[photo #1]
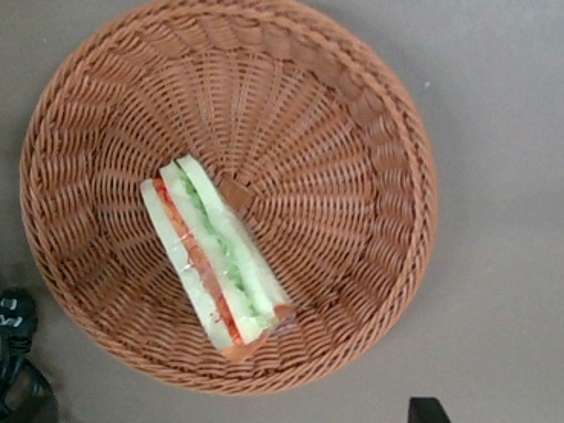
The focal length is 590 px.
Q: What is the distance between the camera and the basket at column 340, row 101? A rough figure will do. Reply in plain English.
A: Depth: 43 cm.
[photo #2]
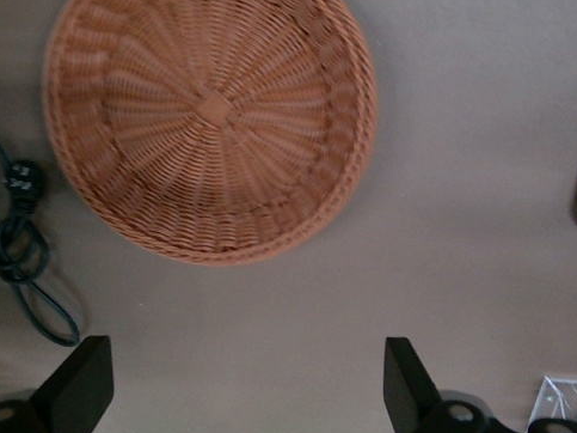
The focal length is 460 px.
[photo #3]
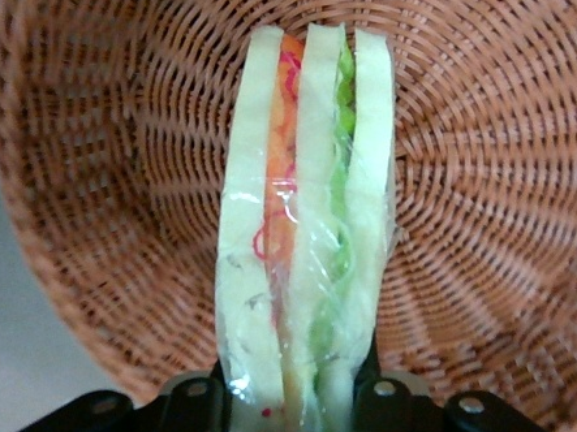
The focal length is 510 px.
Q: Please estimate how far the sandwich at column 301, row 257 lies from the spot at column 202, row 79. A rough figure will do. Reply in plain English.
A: I get 13 cm.
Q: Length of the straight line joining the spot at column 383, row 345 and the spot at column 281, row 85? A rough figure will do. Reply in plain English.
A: Best guess: 16 cm.
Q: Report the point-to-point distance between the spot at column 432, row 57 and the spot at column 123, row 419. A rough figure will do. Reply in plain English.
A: It comes to 17 cm.
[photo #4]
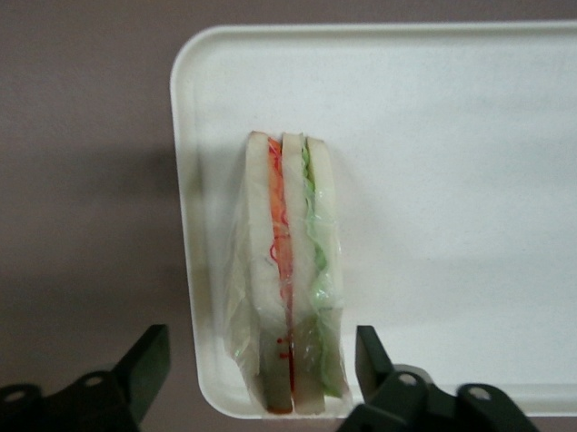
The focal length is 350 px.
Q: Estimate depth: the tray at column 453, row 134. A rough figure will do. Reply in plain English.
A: Around 22 cm.
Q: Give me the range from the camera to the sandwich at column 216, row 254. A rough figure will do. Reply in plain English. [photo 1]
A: It's roughly 39 cm from the lens.
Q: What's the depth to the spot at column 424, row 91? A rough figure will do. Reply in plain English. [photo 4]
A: The camera is 21 cm from the spot at column 424, row 91.
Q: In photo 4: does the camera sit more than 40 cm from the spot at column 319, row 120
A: no
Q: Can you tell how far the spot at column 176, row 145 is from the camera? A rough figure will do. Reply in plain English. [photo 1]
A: Roughly 45 cm.
